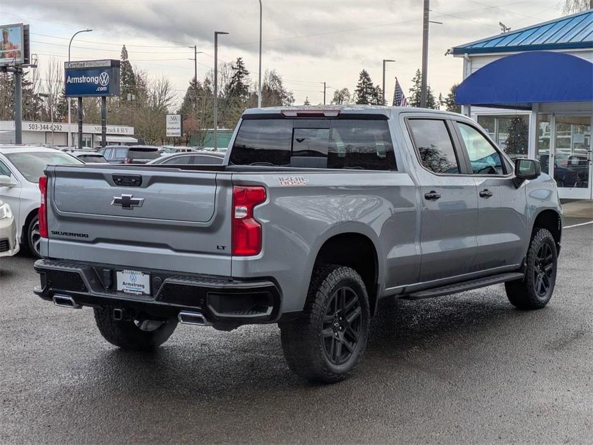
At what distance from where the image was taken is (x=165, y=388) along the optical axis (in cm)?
507

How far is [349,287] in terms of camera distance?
5211mm

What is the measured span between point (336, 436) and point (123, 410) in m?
1.38

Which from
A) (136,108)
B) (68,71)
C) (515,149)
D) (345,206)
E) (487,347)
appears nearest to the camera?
(345,206)

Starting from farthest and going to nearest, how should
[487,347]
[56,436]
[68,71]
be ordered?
[68,71] > [487,347] > [56,436]

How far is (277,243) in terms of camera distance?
14.9ft

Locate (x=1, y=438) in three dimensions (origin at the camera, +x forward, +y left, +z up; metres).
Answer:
(4.21, 1.68, -1.24)

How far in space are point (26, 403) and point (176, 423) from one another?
108 centimetres

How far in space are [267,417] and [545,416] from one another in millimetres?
1732

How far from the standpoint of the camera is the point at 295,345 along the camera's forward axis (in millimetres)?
4918

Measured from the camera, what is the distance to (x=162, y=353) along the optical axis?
5.94 meters

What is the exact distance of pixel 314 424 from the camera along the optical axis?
444 centimetres

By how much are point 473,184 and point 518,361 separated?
1.62 m

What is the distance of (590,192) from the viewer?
71.0ft

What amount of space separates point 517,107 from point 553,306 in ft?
48.9

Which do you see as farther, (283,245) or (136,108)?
(136,108)

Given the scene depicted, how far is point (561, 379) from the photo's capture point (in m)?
5.32

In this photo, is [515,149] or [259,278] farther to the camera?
[515,149]

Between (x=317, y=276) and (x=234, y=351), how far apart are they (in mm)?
1389

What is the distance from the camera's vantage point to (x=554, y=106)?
70.6 ft

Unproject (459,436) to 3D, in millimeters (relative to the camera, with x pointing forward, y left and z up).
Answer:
(4254, -940, -1238)

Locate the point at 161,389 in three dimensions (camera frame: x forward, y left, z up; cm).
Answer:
(505, 92, -115)

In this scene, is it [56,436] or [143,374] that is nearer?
[56,436]
